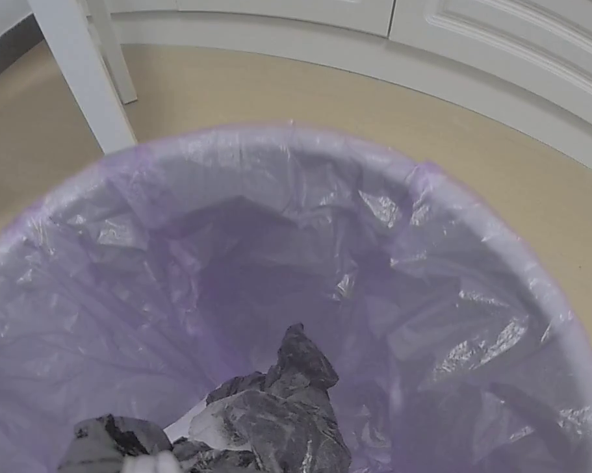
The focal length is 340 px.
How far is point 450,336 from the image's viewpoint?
4.42 inches

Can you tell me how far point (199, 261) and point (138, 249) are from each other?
0.085ft

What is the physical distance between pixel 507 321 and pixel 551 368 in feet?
0.068

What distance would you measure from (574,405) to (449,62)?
596 millimetres

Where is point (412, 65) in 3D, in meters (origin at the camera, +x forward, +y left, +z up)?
(0.568, -0.199, 0.302)

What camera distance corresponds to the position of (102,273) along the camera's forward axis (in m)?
0.125

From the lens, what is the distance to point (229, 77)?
0.611 meters

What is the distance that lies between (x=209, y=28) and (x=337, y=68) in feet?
0.877

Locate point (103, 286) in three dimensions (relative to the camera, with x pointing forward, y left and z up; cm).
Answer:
(12.6, 7.9, -1.7)

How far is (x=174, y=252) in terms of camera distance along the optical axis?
13.7 centimetres

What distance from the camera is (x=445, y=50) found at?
1.689ft

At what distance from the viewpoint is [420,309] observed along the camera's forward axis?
12.0cm

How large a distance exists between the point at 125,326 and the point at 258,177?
8.8cm

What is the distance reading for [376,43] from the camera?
22.19 inches

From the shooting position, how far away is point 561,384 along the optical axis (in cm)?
8.0

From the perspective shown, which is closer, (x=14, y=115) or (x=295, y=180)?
(x=295, y=180)

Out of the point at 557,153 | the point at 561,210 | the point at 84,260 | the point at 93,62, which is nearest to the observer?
the point at 84,260

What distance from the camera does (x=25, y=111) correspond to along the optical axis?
1.976 feet

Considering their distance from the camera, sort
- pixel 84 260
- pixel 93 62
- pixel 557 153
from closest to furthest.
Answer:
pixel 84 260, pixel 93 62, pixel 557 153

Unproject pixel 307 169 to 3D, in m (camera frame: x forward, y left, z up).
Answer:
(0.126, -0.004, 0.024)

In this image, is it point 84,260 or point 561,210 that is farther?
point 561,210

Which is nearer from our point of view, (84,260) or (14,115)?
(84,260)

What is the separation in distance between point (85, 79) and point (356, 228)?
0.201 meters
